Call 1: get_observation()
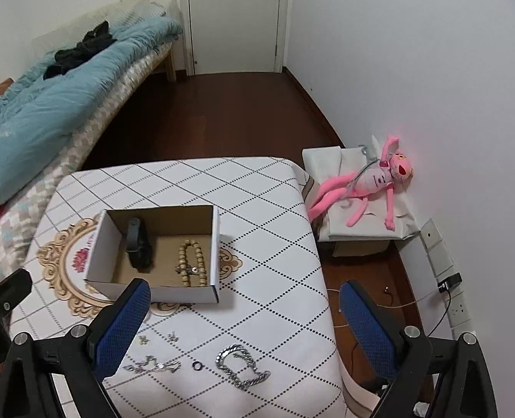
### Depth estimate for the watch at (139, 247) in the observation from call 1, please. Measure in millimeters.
From the lens, the watch at (139, 247) in the observation from call 1 is about 299 mm away.

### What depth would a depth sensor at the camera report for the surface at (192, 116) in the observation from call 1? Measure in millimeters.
The distance between the lens and the surface at (192, 116) in the observation from call 1 is 1418 mm.

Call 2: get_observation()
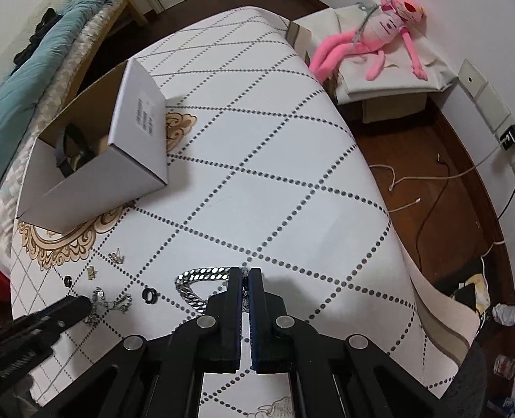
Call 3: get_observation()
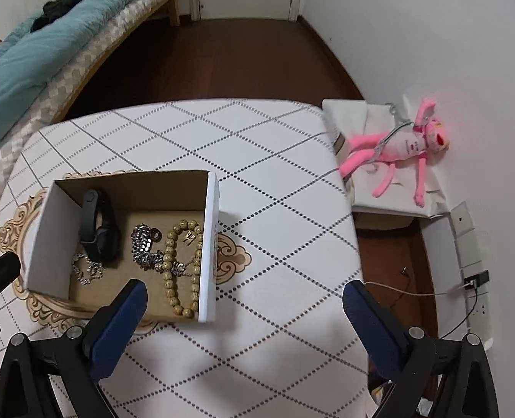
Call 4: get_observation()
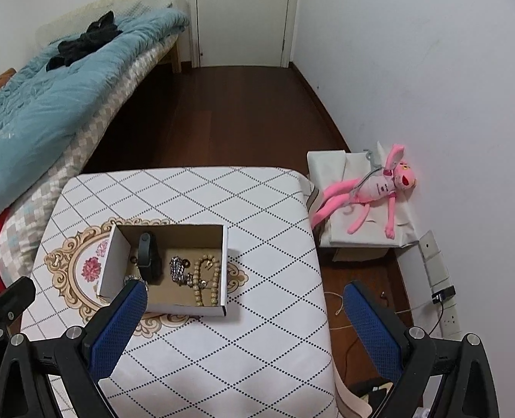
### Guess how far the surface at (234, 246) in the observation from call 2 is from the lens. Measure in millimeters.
The depth of the surface at (234, 246) in the observation from call 2 is 160 mm.

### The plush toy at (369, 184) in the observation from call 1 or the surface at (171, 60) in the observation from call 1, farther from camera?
When the plush toy at (369, 184) in the observation from call 1 and the surface at (171, 60) in the observation from call 1 are compared by camera distance, the farther is the surface at (171, 60) in the observation from call 1.

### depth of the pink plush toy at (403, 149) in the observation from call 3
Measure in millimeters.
From the lens, the pink plush toy at (403, 149) in the observation from call 3 is about 572 mm away.

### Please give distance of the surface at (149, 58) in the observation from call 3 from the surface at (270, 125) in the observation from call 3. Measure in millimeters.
The surface at (270, 125) in the observation from call 3 lies at a distance from the surface at (149, 58) in the observation from call 3 of about 1382 mm.

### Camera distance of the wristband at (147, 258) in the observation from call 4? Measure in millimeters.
The camera sees the wristband at (147, 258) in the observation from call 4 at a depth of 308 mm.

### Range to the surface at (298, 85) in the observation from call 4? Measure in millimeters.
The camera's distance to the surface at (298, 85) in the observation from call 4 comes out to 1760 mm.

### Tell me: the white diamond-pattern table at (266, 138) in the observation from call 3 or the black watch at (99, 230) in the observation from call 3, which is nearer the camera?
Between the white diamond-pattern table at (266, 138) in the observation from call 3 and the black watch at (99, 230) in the observation from call 3, the lens is nearest to the black watch.

